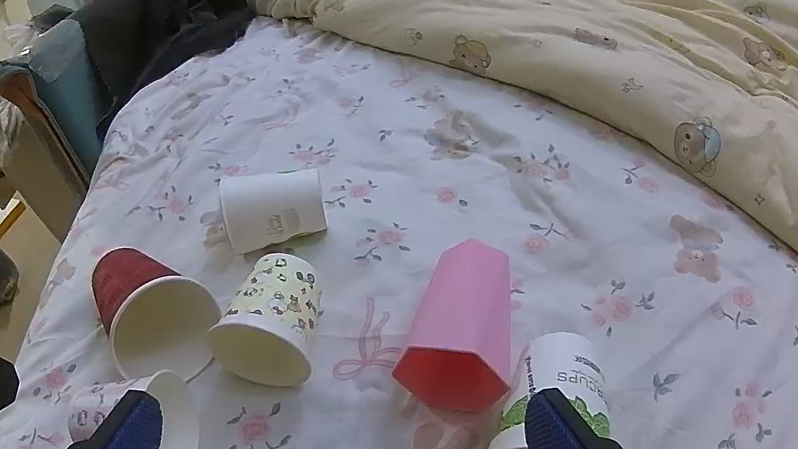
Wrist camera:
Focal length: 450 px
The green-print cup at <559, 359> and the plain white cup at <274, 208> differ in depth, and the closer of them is the green-print cup.
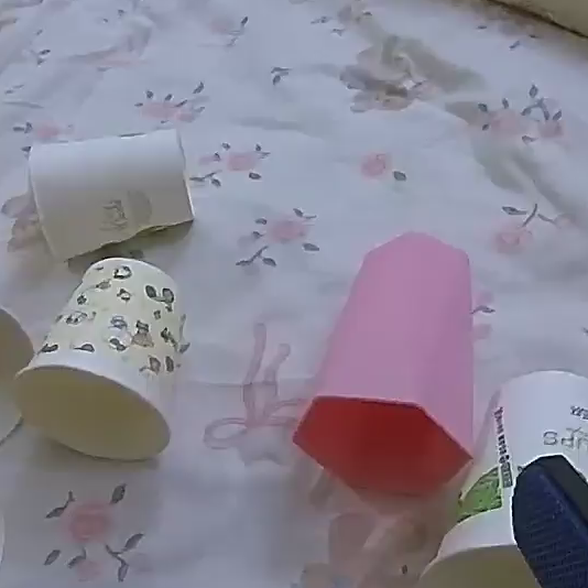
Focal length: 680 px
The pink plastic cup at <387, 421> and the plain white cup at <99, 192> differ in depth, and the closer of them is the pink plastic cup.
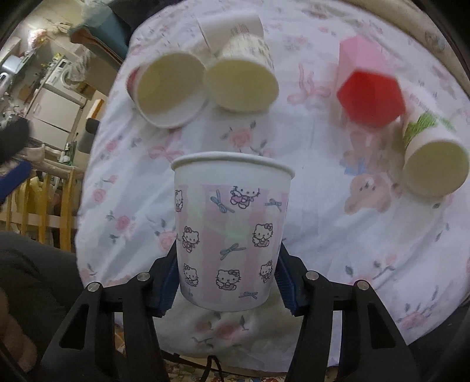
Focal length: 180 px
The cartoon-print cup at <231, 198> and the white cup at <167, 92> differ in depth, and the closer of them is the cartoon-print cup.
